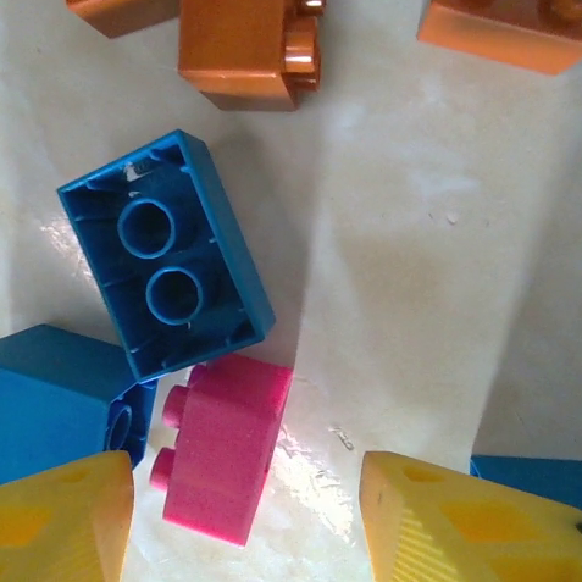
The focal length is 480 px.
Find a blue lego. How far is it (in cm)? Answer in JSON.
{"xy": [150, 215], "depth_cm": 11.3}
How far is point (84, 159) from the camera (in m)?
0.128
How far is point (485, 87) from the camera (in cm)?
10.7
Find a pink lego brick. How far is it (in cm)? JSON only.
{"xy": [226, 414], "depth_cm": 9.8}
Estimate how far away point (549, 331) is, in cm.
11.2
